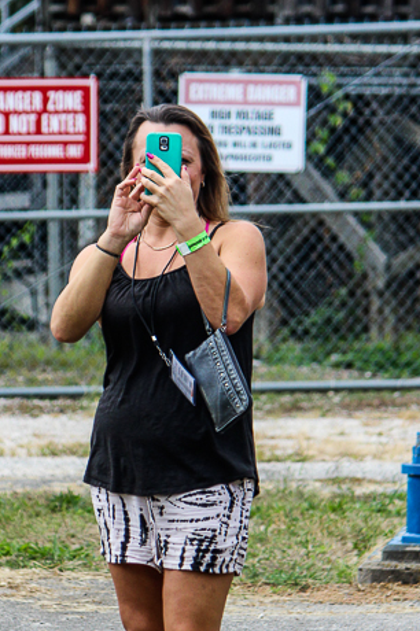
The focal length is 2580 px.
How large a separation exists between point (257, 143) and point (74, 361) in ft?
13.9

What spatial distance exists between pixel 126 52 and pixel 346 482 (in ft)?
45.9

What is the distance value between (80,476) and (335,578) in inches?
182

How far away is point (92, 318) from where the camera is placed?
608 cm

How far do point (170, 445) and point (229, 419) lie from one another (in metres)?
0.17

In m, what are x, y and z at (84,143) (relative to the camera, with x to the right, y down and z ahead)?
(-0.96, -1.32, 19.75)

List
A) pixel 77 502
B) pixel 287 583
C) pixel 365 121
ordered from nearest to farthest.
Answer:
pixel 287 583
pixel 77 502
pixel 365 121

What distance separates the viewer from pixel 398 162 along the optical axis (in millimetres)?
27176

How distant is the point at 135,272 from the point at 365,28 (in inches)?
576

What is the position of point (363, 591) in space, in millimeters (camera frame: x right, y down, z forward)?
(646, 1168, 10903)

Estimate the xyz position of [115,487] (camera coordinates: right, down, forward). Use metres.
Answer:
(-0.21, 0.39, 5.84)

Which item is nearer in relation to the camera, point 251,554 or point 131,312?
point 131,312

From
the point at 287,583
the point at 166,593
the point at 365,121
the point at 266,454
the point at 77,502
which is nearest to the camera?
the point at 166,593

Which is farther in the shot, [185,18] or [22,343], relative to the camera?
[185,18]

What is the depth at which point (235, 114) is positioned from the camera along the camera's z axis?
19680 mm

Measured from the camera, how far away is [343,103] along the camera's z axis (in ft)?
73.7

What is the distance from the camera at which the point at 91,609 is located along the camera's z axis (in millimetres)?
10456

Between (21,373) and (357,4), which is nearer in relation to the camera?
(21,373)

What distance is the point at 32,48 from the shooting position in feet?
90.2

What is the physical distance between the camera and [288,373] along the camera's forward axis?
23984 mm

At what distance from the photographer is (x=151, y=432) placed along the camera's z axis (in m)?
5.78

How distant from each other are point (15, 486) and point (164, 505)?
31.6ft

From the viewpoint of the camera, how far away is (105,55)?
27.7 m
